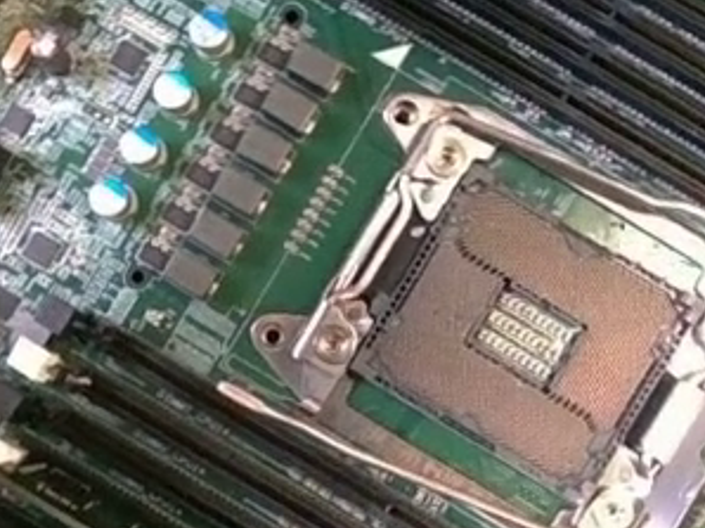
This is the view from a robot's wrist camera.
Teleop here, how wide is the empty processor socket so I can set the jaws? Tell me briefly.
Best guess: 59 mm.
Estimate how far from the lens the empty processor socket is. Tell me briefly.
202 mm or so.
